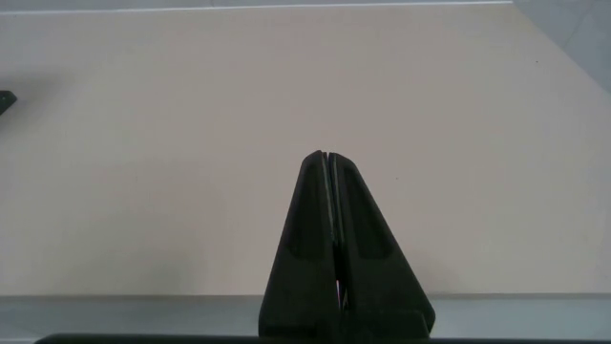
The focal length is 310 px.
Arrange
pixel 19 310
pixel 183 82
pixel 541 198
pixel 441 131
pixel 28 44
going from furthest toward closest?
pixel 28 44, pixel 183 82, pixel 441 131, pixel 541 198, pixel 19 310

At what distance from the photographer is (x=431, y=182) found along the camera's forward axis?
13.76 inches

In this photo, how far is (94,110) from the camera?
0.440 metres

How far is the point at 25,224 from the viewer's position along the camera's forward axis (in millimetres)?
324

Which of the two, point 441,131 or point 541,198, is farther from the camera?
point 441,131

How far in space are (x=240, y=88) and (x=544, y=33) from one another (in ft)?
1.743

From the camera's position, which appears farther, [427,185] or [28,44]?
[28,44]

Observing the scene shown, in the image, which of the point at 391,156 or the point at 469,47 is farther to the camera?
the point at 469,47

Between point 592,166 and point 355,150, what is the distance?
27.1 cm

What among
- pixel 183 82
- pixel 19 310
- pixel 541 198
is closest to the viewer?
pixel 19 310

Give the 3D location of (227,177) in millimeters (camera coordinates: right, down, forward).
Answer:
(-85, 7, 359)

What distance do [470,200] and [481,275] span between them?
83 mm

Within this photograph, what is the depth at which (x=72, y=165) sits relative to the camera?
37.4cm

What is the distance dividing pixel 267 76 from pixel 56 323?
1.255 feet

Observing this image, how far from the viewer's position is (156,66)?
511 mm

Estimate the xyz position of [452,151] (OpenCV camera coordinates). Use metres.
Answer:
(0.181, -0.023, 0.378)

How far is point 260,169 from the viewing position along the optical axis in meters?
0.366

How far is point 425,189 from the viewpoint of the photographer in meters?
0.344

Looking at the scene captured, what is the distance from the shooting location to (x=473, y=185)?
1.134 feet

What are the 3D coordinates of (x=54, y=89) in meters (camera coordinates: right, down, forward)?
(-0.375, -0.124, 0.476)

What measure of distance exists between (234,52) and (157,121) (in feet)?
0.636

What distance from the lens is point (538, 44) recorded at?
0.521 m

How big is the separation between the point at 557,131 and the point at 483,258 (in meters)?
0.225
